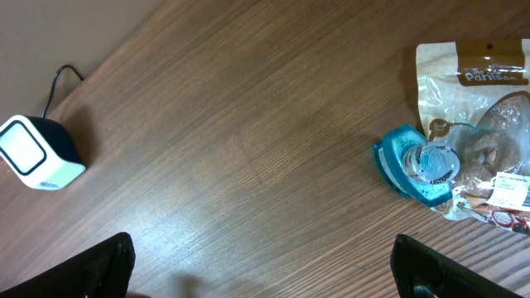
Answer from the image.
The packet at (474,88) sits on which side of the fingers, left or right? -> Looks like right.
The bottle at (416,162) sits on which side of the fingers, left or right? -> Looks like right.
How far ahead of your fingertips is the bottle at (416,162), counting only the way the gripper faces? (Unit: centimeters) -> About 10.2 centimeters along the axis.
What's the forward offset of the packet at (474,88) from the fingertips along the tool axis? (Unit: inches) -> About 9.5 inches along the axis.
